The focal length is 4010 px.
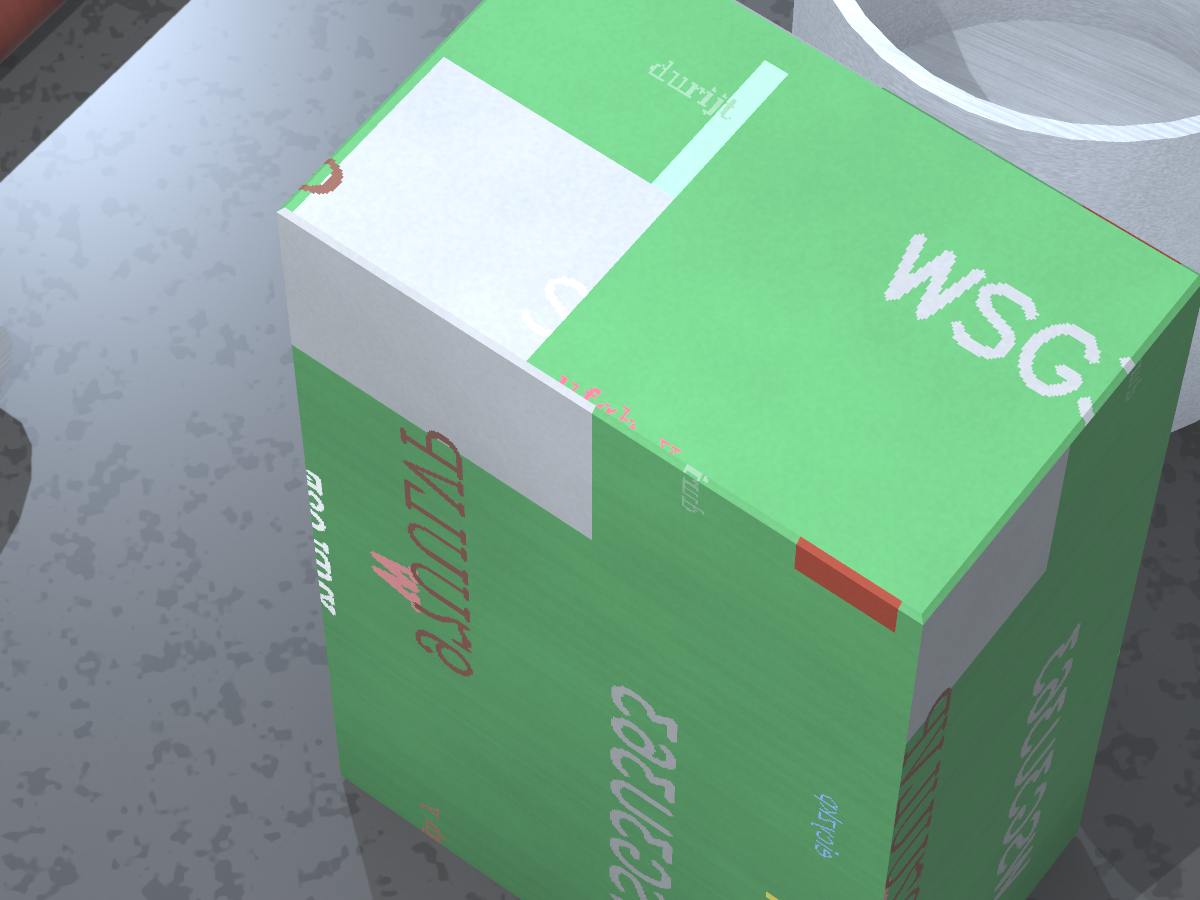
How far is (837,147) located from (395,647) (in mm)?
117

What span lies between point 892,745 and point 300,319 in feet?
0.32

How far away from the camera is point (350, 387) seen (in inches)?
20.93

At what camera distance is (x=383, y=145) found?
1.681 feet

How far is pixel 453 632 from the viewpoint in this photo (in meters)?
0.57

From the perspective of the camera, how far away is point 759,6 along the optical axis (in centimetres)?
72.3

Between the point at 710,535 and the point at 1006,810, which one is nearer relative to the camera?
the point at 710,535

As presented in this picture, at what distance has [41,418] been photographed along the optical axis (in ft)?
2.22

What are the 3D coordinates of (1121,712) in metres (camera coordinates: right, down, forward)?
(0.084, 0.042, 0.647)

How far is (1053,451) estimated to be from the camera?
0.49 m

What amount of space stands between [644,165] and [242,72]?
0.715ft

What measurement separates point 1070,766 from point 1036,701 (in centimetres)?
4.9

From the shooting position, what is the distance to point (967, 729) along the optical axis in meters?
0.53

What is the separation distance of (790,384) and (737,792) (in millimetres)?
76

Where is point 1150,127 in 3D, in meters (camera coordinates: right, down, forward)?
(0.082, -0.048, 0.599)

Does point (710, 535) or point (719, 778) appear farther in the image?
point (719, 778)

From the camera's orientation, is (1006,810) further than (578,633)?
Yes

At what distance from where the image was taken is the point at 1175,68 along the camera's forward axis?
711mm

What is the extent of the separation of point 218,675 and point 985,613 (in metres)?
0.19

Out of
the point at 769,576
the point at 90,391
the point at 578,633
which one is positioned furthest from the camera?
the point at 90,391

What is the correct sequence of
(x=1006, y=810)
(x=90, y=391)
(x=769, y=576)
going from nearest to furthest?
(x=769, y=576), (x=1006, y=810), (x=90, y=391)

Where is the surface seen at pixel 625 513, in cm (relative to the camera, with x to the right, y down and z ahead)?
(0.3, 0.8, 50.6)

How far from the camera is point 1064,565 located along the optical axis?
52.3 cm
